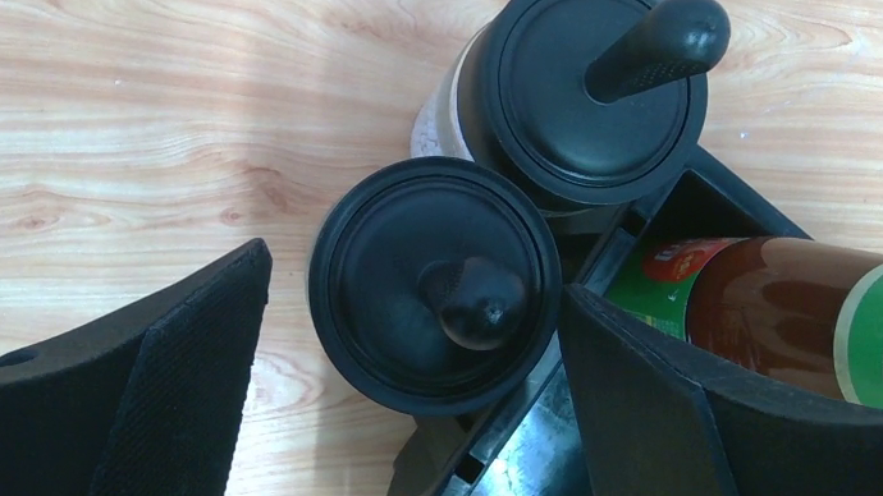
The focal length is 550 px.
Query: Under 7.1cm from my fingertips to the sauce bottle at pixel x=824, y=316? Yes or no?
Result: No.
